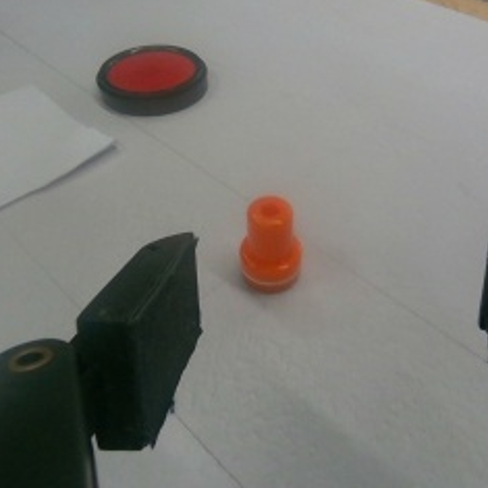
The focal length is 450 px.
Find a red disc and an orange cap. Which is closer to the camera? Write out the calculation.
Red disc: at (150, 71), depth ≈ 29.0 cm
Orange cap: at (273, 244), depth ≈ 17.4 cm
Comparison: 17.4 < 29.0
Closer to the camera: orange cap
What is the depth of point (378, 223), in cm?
22.2
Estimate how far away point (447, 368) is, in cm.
17.2
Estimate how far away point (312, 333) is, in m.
0.180
